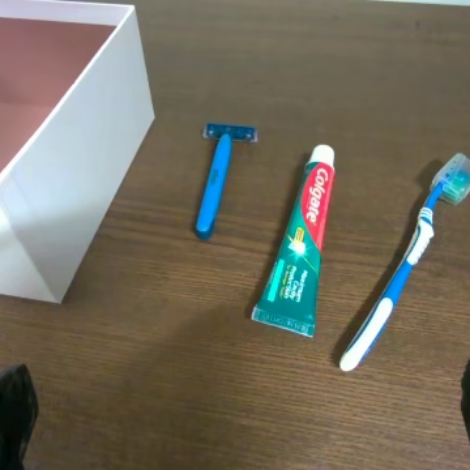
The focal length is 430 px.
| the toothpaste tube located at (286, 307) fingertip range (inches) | 5.6 |
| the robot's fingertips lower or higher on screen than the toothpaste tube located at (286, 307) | lower |
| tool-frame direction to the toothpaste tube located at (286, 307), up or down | down |
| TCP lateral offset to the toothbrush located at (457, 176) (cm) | 15.3 to the right |
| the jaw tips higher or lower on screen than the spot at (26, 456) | higher |
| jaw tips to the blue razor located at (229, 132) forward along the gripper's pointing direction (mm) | 271 |
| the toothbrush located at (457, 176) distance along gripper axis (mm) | 215 |
